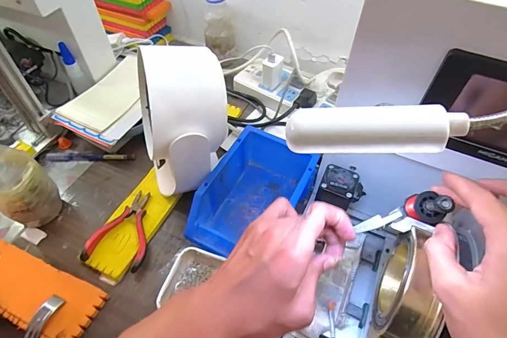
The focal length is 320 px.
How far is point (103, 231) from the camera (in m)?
0.440
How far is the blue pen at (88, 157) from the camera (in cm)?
55.0
